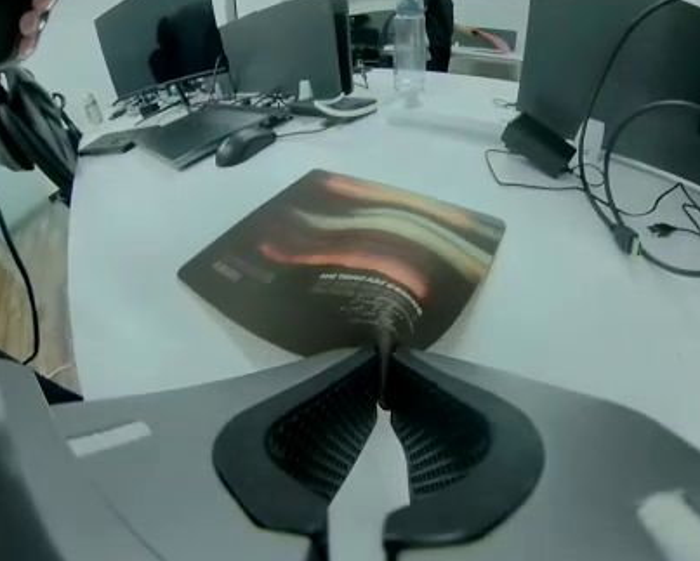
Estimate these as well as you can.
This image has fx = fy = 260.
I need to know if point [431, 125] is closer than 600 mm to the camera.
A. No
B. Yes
B
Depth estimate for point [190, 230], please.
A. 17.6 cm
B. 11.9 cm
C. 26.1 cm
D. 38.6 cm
C
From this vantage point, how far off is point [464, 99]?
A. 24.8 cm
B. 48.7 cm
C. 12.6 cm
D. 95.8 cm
B
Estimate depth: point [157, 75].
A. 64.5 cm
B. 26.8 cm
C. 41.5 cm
A
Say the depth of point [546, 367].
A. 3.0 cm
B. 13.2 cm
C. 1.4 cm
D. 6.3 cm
B
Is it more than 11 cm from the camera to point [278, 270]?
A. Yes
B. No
A
